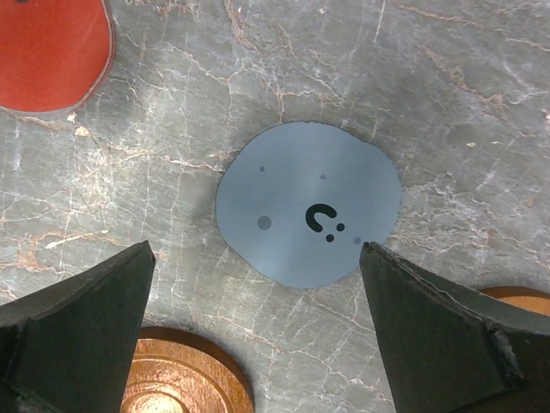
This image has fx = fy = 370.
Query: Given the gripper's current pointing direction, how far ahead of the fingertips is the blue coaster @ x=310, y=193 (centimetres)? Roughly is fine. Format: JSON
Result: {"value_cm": 4}
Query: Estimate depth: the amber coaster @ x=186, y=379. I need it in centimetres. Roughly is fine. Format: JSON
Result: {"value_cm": 20}
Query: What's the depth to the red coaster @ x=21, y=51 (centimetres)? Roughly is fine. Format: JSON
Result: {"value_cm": 16}
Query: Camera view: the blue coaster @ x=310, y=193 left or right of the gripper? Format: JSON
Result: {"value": "right"}
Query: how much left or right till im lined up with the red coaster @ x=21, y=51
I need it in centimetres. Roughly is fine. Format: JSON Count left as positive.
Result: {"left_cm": 10}
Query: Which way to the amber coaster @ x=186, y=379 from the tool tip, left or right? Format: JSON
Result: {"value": "left"}
